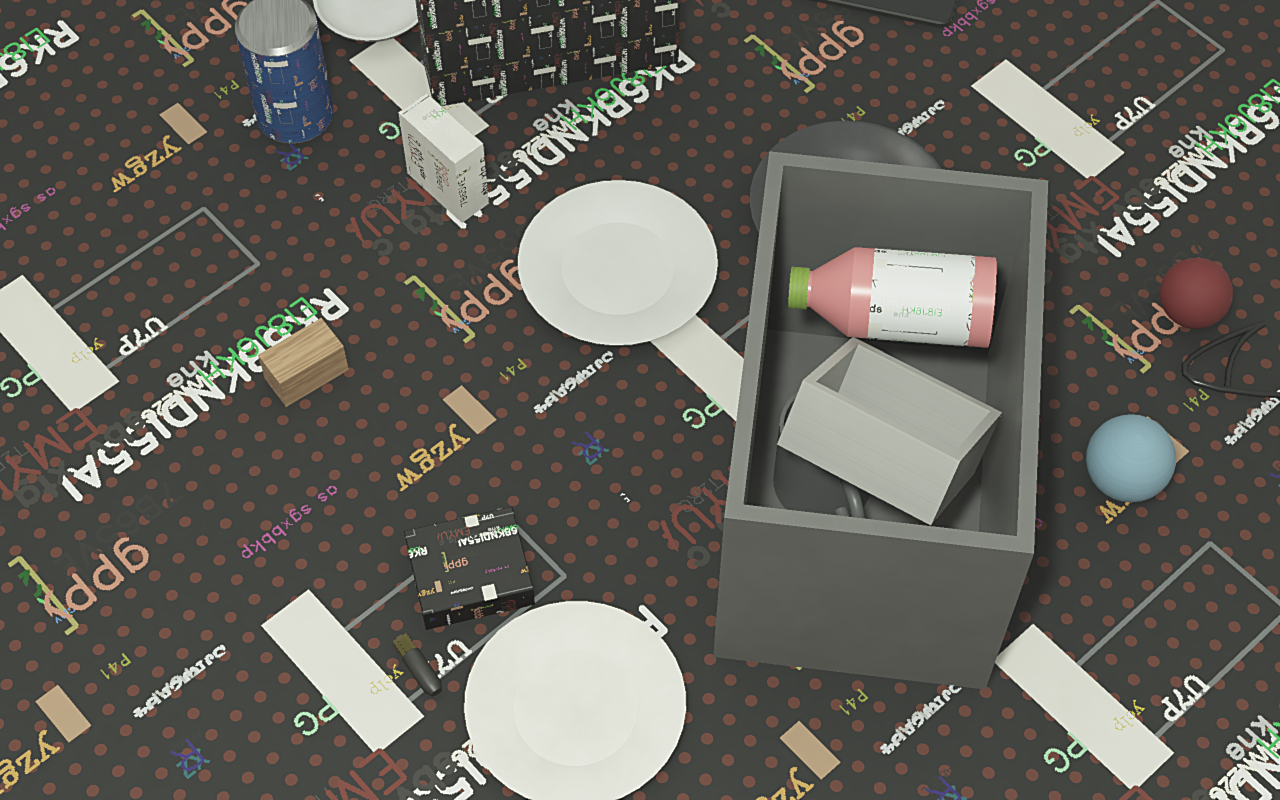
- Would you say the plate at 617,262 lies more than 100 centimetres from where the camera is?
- yes
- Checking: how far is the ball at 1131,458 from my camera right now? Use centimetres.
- 159 centimetres
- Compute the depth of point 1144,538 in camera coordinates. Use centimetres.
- 162 centimetres
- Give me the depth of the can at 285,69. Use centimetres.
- 173 centimetres
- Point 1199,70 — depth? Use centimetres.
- 186 centimetres
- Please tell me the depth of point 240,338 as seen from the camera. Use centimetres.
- 171 centimetres
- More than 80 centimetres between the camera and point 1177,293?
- yes
